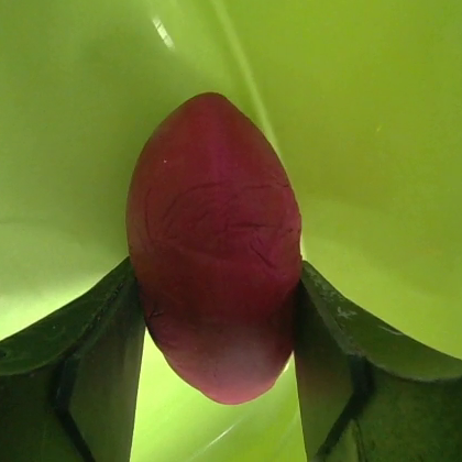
**Question:** Width across the red fruit, please. In mm, please. A rough figure will do. Number only.
**Answer:** 43

**Question:** Depth reading at the red fruit (mm)? A rough figure will do. Number only.
**Answer:** 110

**Question:** How long is the red fruit in reality (mm)? A rough figure will do. Number only.
**Answer:** 84

